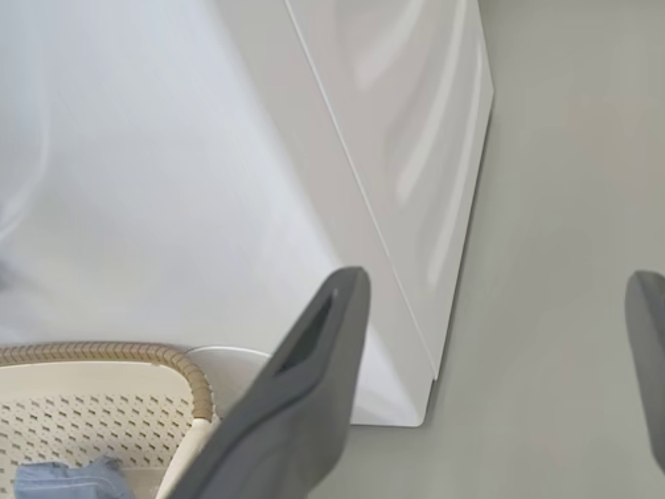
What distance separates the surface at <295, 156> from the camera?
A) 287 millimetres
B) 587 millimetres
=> A)
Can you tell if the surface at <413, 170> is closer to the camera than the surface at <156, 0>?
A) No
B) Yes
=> A)
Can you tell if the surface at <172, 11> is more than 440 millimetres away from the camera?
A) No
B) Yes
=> A)
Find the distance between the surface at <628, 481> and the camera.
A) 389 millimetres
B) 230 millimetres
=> A)
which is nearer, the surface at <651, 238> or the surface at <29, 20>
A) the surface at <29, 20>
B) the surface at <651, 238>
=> A)
